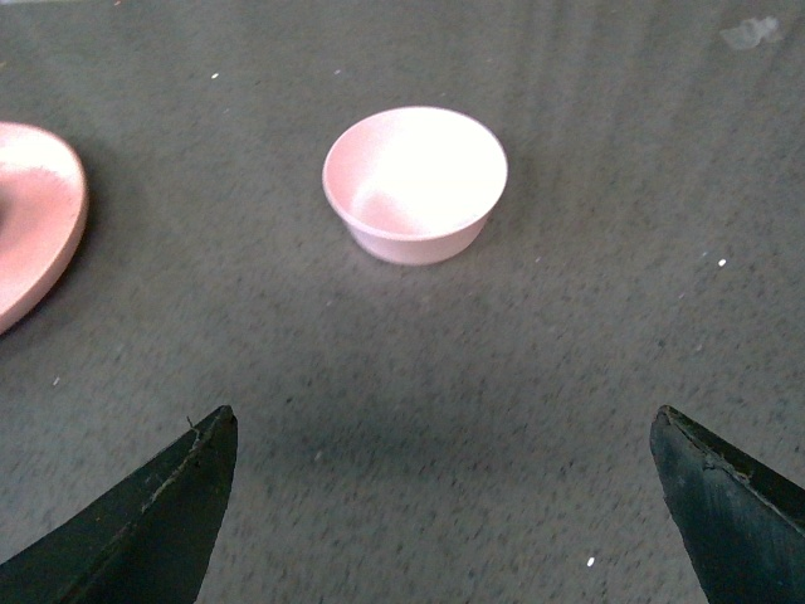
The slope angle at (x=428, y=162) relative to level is 63°.
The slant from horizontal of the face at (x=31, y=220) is 1°.
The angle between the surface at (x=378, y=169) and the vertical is 31°.
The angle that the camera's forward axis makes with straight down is 35°.
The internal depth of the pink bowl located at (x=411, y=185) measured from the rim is 1.9 inches.
